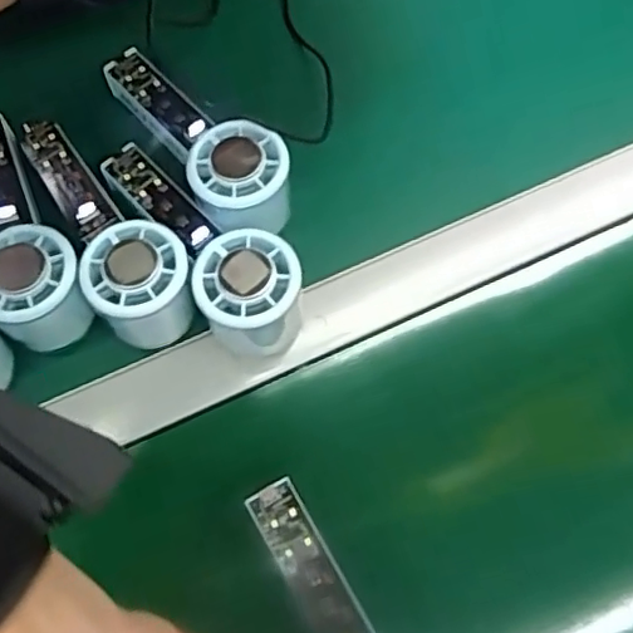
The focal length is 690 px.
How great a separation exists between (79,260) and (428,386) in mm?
871

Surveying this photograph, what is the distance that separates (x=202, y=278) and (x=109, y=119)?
149 mm

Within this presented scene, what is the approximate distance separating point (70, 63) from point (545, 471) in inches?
35.23

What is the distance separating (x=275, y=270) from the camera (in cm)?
37.0

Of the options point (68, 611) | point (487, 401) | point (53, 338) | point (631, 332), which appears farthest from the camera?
point (487, 401)

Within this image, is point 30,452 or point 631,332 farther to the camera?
point 631,332

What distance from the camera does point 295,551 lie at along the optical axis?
1.178 feet

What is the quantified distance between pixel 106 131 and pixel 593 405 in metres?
0.845

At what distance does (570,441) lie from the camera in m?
1.056

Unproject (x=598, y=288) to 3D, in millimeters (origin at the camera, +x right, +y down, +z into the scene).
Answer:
(406, -42, 1037)

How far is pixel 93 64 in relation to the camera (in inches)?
16.98

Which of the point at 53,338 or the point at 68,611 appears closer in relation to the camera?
the point at 68,611

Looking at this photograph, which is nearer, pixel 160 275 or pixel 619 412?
pixel 160 275

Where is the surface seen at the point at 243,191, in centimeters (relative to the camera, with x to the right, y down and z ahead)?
(-4.1, -7.0, 38.4)

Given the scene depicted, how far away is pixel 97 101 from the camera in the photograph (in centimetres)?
43.9

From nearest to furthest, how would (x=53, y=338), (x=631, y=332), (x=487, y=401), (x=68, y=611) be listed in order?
1. (x=68, y=611)
2. (x=53, y=338)
3. (x=631, y=332)
4. (x=487, y=401)

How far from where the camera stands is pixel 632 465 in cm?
100.3

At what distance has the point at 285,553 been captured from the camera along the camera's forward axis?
36.0cm

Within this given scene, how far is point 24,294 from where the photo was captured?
0.358 metres

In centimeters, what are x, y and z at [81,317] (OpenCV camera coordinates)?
(-13.8, 0.0, 39.7)

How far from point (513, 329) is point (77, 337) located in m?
0.855

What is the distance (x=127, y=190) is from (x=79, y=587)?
23.2cm

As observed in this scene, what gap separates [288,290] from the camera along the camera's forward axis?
37.0 cm
